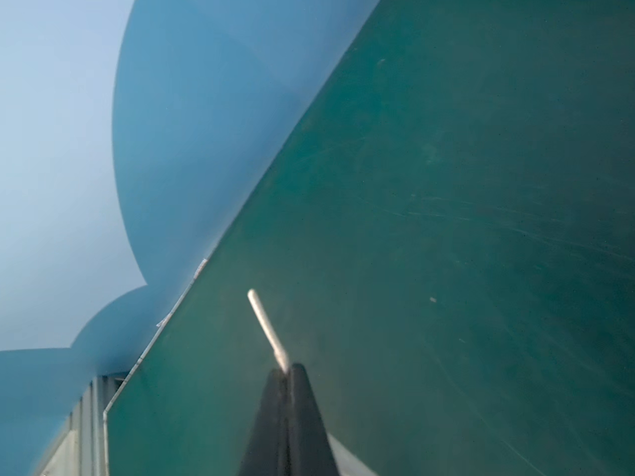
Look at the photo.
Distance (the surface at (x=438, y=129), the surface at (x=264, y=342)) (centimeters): 23
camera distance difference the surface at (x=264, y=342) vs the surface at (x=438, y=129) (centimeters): 5
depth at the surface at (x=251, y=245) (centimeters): 37
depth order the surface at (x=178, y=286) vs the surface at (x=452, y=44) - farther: surface at (x=178, y=286)
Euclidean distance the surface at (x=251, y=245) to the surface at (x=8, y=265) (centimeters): 28
